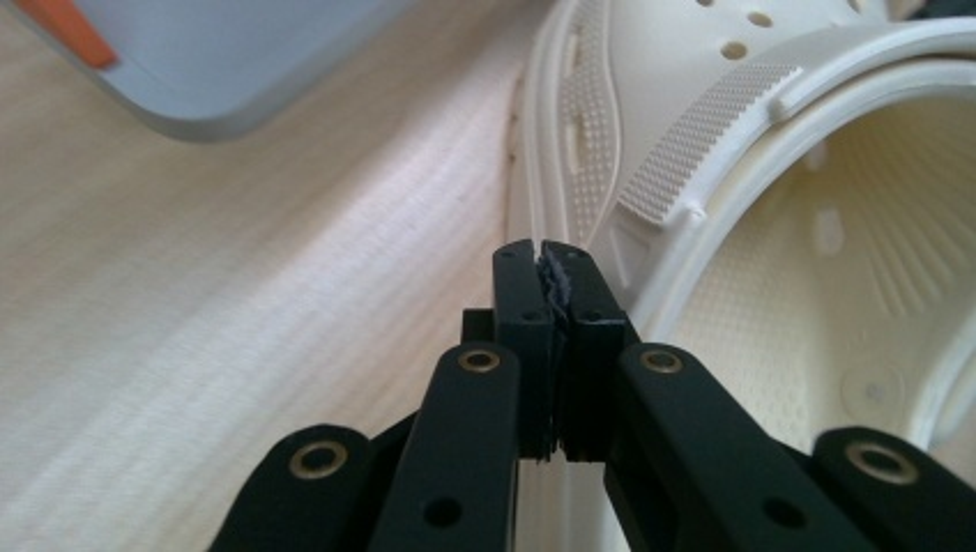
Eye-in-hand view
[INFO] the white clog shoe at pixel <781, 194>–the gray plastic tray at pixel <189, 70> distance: 20 cm
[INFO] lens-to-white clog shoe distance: 18 cm
